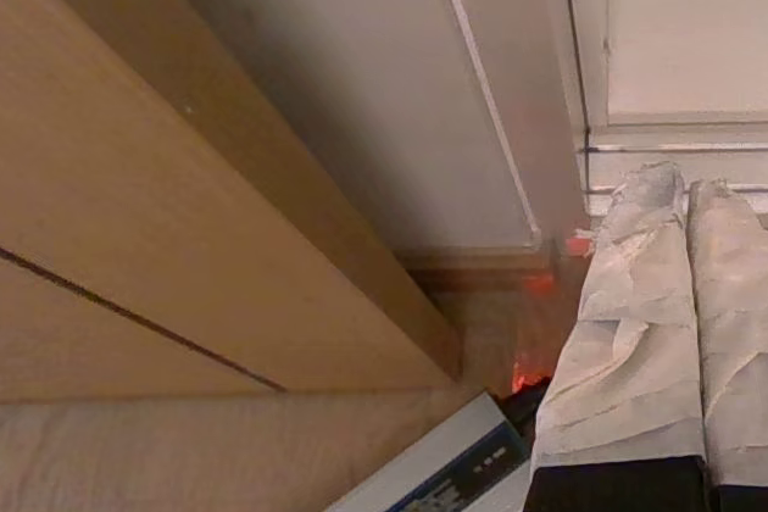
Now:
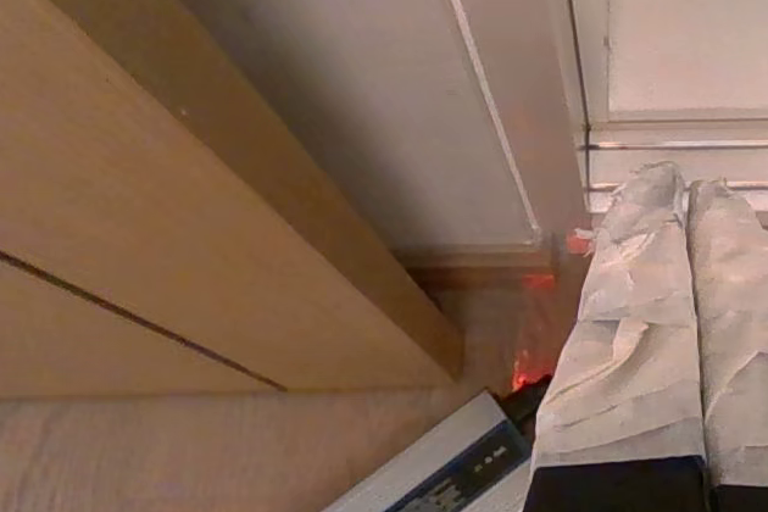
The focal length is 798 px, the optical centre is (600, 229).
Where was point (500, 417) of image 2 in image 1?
[500, 418]
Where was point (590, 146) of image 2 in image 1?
[590, 149]
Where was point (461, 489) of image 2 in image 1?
[461, 490]
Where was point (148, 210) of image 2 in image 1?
[151, 209]
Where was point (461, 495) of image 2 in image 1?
[460, 496]
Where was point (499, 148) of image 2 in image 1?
[499, 149]
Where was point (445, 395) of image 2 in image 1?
[445, 397]
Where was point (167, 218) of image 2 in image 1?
[170, 217]
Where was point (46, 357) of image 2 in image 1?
[47, 358]
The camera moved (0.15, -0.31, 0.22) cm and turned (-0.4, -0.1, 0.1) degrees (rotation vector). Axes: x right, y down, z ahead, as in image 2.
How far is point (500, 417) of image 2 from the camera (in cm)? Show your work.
Same point in image 1: (500, 418)
Lens distortion: small
Corrected for the turn = (500, 418) rotated by (0.4, 0.1, -0.1) degrees = (502, 412)
Shift in y = 412 − 417 = -5 px, too small to triangulate
Depth ≈ 60.4 cm
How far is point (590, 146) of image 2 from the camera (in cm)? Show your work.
Same point in image 1: (590, 149)
Lens distortion: small
Corrected for the turn = (590, 149) rotated by (0.4, 0.1, -0.1) degrees = (591, 143)
Shift in y = 143 − 146 = -3 px, too small to triangulate
Depth ≈ 67.6 cm
